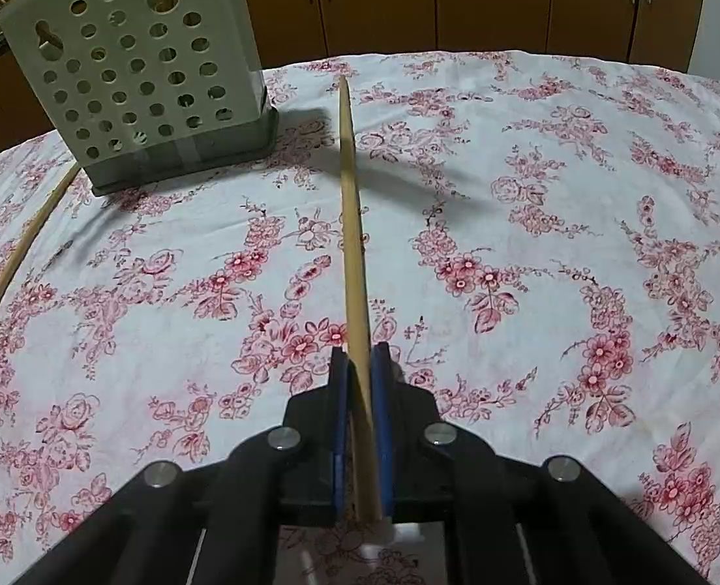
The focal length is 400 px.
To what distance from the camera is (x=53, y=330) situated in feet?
0.519

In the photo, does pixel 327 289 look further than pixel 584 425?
Yes

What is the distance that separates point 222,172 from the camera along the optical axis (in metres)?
0.215

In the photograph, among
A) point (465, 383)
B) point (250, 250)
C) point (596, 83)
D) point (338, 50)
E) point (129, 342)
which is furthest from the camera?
point (338, 50)

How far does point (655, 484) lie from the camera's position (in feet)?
0.314

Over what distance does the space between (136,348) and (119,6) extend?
0.160 m

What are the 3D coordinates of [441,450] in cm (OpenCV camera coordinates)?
(1.6, 3.2, 7.5)

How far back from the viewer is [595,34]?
3.543ft

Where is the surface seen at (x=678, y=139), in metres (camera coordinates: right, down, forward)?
(0.231, -0.104, 0.205)

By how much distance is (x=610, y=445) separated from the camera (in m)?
0.108

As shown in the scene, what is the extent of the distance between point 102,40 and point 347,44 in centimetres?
127.2

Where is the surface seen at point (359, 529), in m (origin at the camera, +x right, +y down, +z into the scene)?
(0.000, 0.071, 0.105)

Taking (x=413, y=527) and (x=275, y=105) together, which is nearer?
(x=413, y=527)

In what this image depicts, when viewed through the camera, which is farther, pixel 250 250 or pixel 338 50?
pixel 338 50

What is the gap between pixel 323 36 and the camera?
45.47 inches

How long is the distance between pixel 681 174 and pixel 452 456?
23.8 centimetres

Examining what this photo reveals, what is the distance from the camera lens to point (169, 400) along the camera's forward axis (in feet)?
0.441

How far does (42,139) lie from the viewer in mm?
305

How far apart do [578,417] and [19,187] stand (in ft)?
1.388

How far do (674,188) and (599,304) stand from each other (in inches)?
4.52

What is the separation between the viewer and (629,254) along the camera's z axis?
15.3 cm

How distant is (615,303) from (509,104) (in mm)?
161

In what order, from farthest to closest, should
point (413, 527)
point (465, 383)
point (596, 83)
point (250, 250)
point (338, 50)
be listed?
point (338, 50), point (596, 83), point (250, 250), point (465, 383), point (413, 527)
